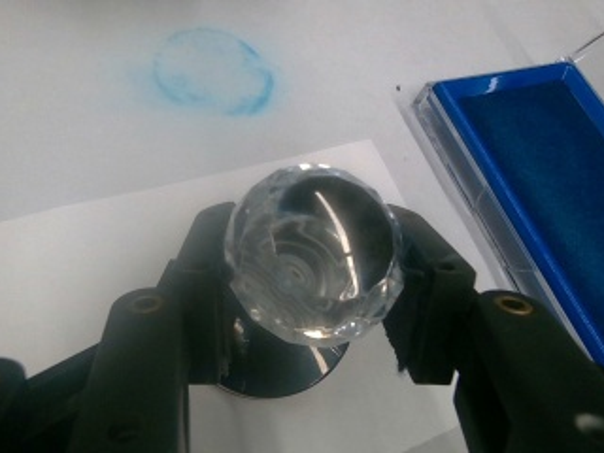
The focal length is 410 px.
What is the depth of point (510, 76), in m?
0.183
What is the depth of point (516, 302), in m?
0.071
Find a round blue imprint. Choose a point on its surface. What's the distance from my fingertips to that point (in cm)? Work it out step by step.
Where the fingertips would meet: at (303, 250), depth ≈ 11.2 cm
Round blue imprint: at (212, 74), depth ≈ 16.6 cm
Ahead = object depth − fingertip depth = 16.6 − 11.2 = 5.4 cm
Right of the fingertips ≈ -3.3 cm
Down from the fingertips ≈ -6.8 cm
Distance = √(ahead² + right² + down²) = √(5.4² + (-3.3)² + (-6.8)²) = 9.3 cm
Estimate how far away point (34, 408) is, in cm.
5.9
